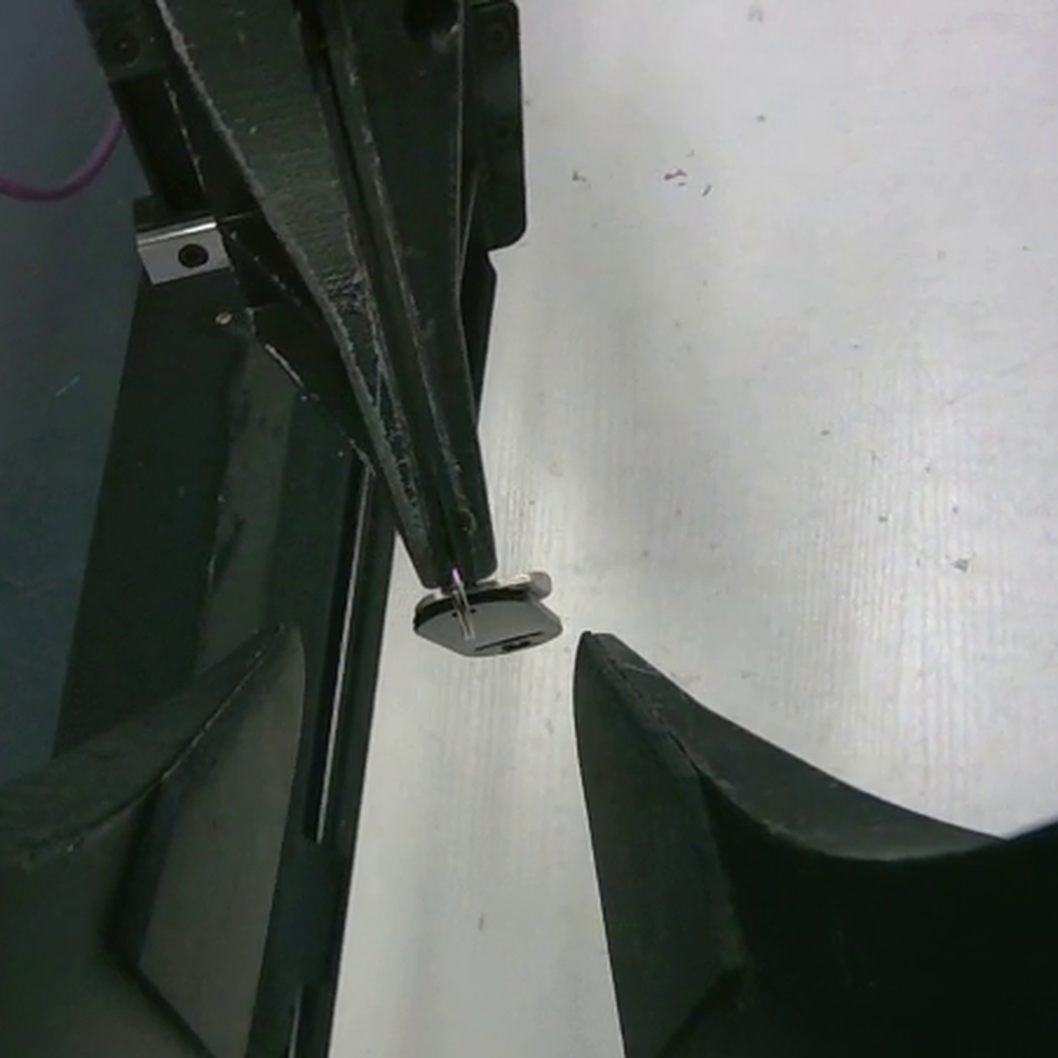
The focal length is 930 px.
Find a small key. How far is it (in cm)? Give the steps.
Position in the image: (493, 618)
Edge pixels: (416, 629), (548, 609)
Size in pixels = sqrt((548 - 416)^2 + (629 - 609)^2) = 134 px
Real size ≈ 2.2 cm
Distance from the camera = focal length * real size / size in pixels = 930 * 2.2 / 134 = 15.3 cm
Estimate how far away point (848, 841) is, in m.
0.066
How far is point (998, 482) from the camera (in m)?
0.336
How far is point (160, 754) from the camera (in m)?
0.091
